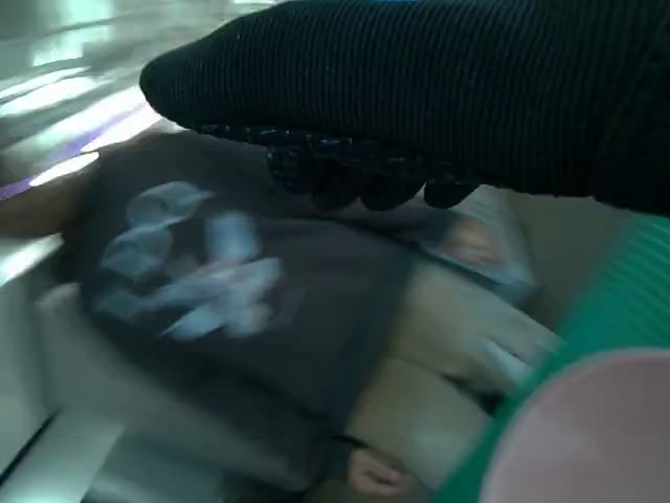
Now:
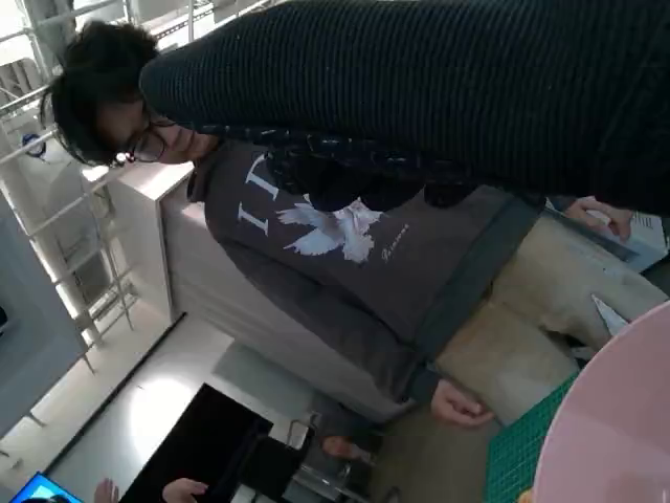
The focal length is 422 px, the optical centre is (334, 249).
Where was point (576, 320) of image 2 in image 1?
[474, 363]
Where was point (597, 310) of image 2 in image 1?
[491, 353]
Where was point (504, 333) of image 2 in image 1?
[410, 389]
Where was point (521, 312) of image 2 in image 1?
[423, 364]
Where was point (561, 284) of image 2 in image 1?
[455, 330]
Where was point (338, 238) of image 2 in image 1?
[225, 313]
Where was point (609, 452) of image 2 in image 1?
out of view
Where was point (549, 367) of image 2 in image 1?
[457, 416]
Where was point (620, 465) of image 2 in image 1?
out of view
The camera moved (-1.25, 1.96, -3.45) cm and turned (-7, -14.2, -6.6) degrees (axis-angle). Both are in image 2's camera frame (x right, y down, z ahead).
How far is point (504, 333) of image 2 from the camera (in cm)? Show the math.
In image 1: (410, 389)
Lens distortion: small
Without the rotation = (410, 389) rotated by (7, 14.2, 6.6) degrees = (506, 356)
Parallax in y = 356 − 333 = 23 px
Pixels from centre = 356 − 249 = 107 px
Depth = (focal length × move down − pixels from centre × move ahead) / parallax = (422 × 1.96 − 107 × (-3.45)) / 23 = (827.12 − (-369.15)) / 23 = 1196.27 / 23 = 52.0 cm
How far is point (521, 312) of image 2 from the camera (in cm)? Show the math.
In image 1: (423, 364)
Lens distortion: small
Without the rotation = (423, 364) rotated by (7, 14.2, 6.6) degrees = (524, 333)
Parallax in y = 333 − 312 = 21 px
Pixels from centre = 333 − 249 = 84 px
Depth = (focal length × move down − pixels from centre × move ahead) / parallax = (422 × 1.96 − 84 × (-3.45)) / 21 = (827.12 − (-289.8)) / 21 = 1116.92 / 21 = 53.2 cm
